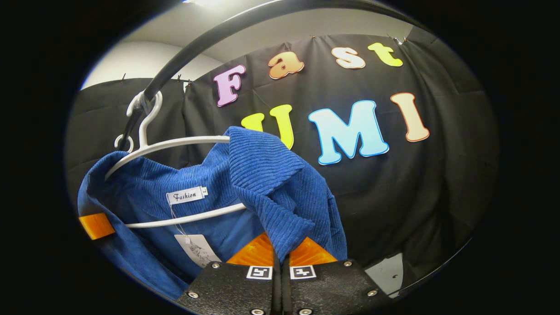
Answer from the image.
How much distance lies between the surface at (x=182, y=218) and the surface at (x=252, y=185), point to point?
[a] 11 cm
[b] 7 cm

[a] 11 cm

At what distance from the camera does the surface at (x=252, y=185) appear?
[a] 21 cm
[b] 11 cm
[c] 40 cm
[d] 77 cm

[b] 11 cm

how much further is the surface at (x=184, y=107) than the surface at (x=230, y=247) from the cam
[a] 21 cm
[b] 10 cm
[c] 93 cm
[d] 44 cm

[c] 93 cm

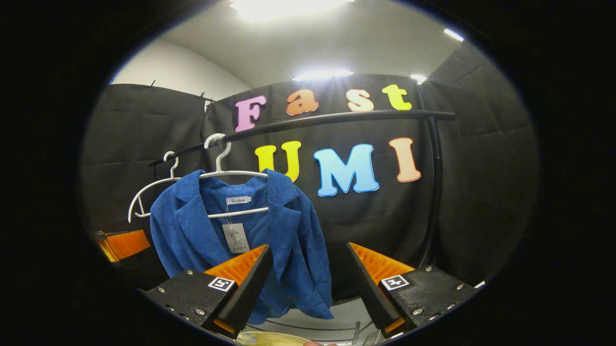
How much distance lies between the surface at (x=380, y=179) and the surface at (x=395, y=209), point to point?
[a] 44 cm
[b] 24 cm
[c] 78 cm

[b] 24 cm

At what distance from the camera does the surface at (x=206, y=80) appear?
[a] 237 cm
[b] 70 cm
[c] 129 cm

[c] 129 cm

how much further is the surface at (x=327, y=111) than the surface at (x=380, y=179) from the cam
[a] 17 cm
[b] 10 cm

[a] 17 cm

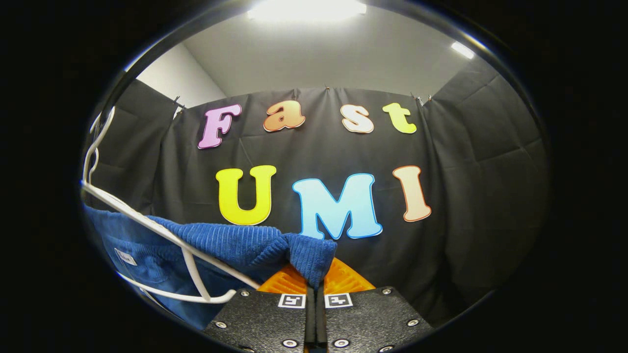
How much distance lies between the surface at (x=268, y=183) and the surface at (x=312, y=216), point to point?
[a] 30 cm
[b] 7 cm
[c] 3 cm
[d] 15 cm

[a] 30 cm

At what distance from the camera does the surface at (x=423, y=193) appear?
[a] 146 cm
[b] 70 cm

[b] 70 cm

